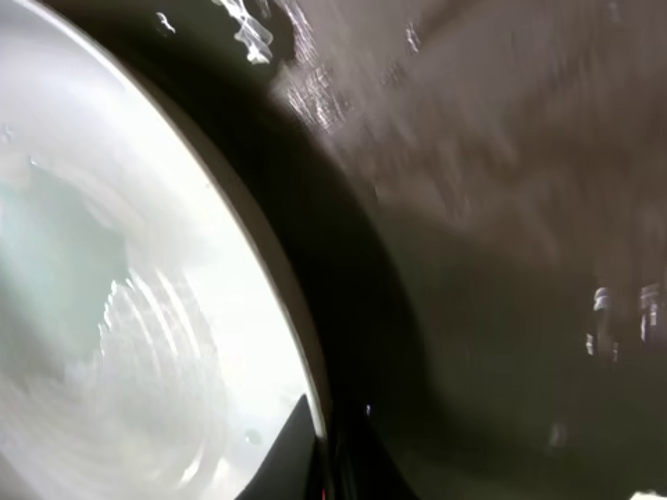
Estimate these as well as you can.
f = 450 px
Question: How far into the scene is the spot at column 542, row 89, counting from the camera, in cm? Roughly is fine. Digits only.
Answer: 7

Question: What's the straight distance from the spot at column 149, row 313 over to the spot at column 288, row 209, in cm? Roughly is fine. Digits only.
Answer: 5

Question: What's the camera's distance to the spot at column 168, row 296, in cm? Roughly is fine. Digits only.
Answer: 10

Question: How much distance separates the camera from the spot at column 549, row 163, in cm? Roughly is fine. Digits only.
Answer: 7

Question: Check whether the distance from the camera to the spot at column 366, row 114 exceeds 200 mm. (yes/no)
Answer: no

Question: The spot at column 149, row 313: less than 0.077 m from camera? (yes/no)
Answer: no

